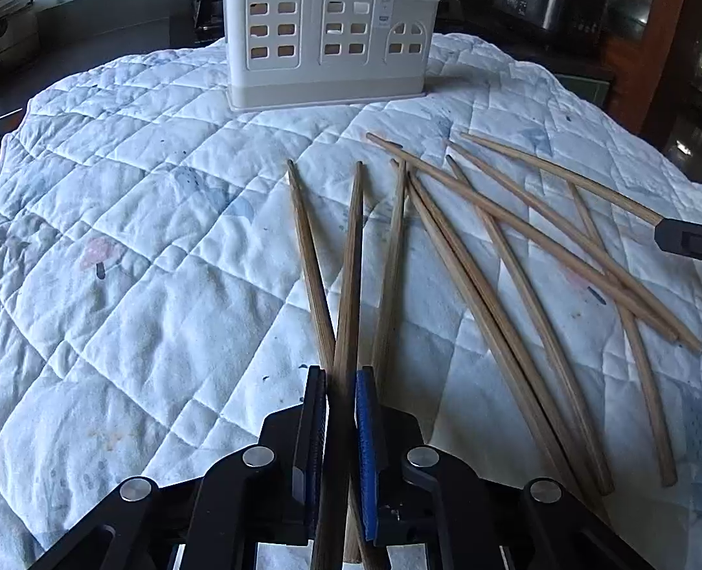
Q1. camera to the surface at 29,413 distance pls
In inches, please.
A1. around 5.0 in

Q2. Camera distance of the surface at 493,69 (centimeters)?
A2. around 47.6 cm

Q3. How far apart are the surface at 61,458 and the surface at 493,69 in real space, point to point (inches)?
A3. around 23.8 in

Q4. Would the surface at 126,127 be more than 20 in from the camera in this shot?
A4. no

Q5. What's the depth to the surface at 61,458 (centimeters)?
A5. around 11.7 cm

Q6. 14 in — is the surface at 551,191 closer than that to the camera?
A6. yes

